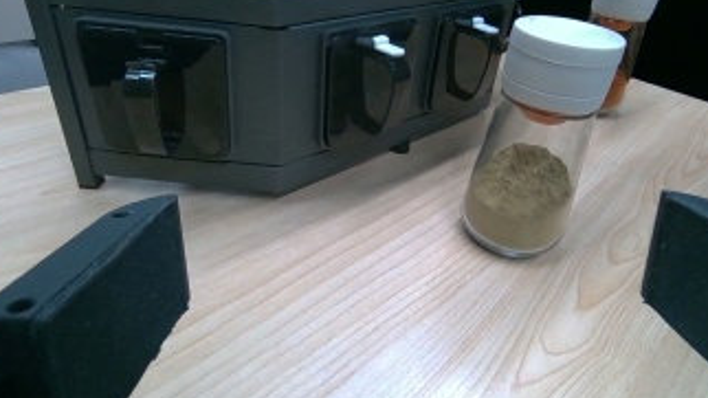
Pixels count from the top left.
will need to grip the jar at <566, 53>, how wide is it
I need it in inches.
It's about 2.4 in across.
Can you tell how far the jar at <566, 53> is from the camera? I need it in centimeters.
26.1 cm from the camera.
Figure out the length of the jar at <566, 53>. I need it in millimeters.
around 156 mm
